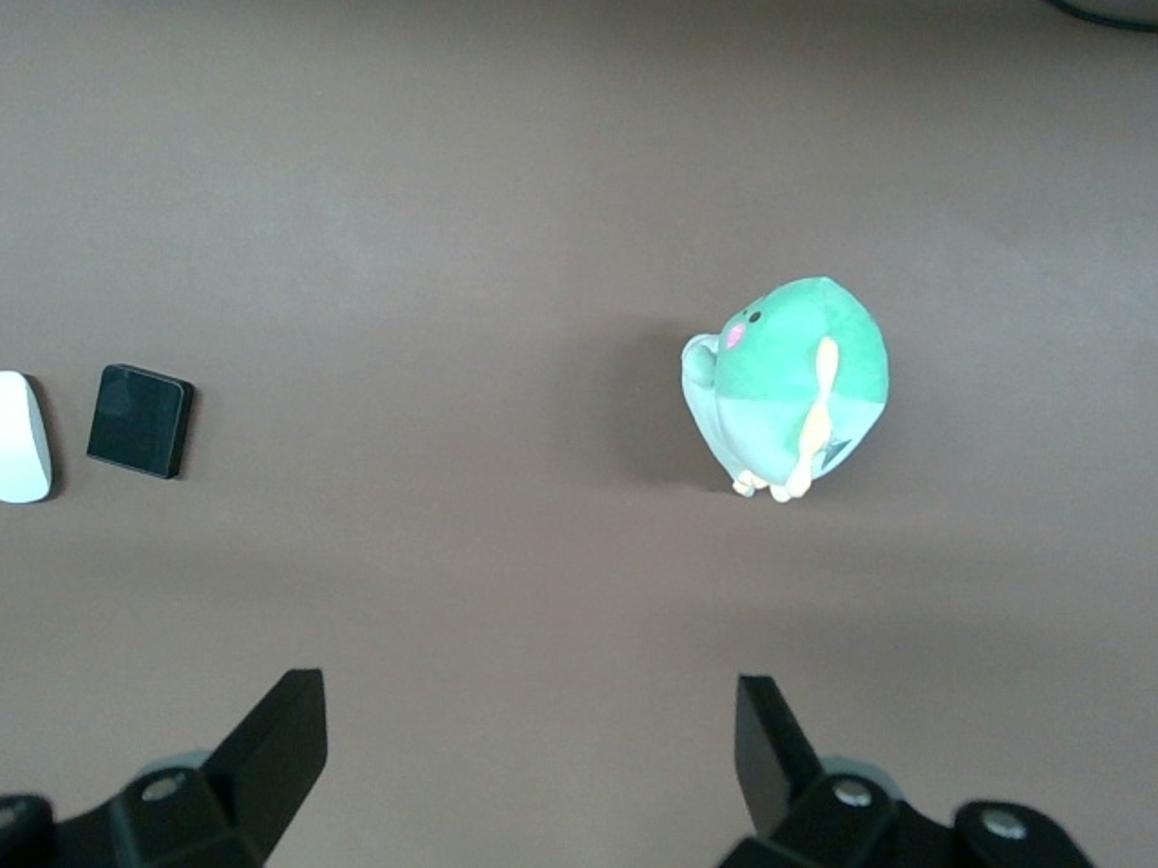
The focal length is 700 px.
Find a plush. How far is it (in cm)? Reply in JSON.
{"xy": [786, 389], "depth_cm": 40.1}
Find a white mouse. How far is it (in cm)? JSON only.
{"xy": [26, 462], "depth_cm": 59.9}
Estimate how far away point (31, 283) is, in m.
0.594
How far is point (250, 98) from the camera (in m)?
0.571
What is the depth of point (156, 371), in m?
0.597
